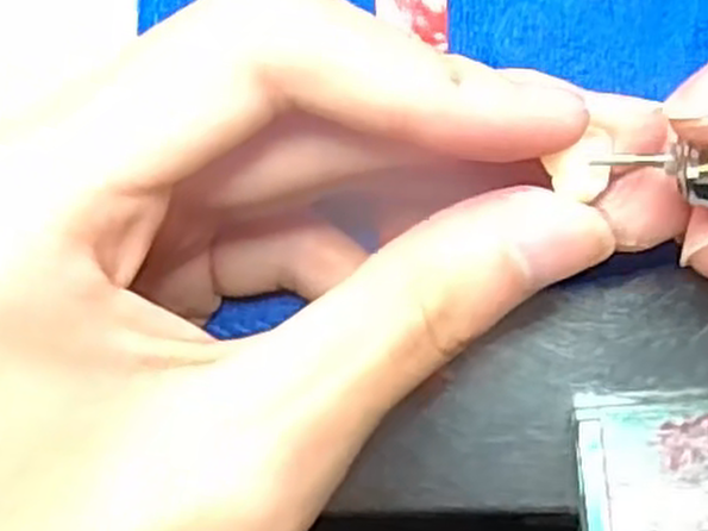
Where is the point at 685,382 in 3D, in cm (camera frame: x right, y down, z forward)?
(6.3, 2.2, 17.9)

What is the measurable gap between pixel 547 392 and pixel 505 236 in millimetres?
57

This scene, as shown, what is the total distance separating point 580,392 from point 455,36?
0.240 feet

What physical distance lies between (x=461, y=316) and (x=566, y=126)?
3.2 cm

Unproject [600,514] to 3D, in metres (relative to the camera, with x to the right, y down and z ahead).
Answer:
(0.042, 0.043, 0.165)

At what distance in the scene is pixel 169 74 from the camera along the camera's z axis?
0.119m

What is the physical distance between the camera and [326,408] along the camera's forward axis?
133 millimetres

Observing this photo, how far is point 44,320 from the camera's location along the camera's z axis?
0.414 ft

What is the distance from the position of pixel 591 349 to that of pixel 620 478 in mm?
24

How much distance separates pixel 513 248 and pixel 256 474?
47 mm

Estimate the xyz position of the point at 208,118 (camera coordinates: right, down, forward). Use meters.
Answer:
(-0.018, -0.019, 0.121)

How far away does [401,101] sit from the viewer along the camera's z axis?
12.4 centimetres

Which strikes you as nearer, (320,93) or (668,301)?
(320,93)

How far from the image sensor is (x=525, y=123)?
5.00 inches

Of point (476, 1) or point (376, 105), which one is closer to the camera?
point (376, 105)

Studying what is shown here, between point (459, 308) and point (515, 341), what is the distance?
0.050 metres

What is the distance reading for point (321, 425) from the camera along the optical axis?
13.3cm

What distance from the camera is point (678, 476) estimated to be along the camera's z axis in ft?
0.558

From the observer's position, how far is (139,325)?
132mm

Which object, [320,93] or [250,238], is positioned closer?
[320,93]

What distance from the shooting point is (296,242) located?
179 millimetres
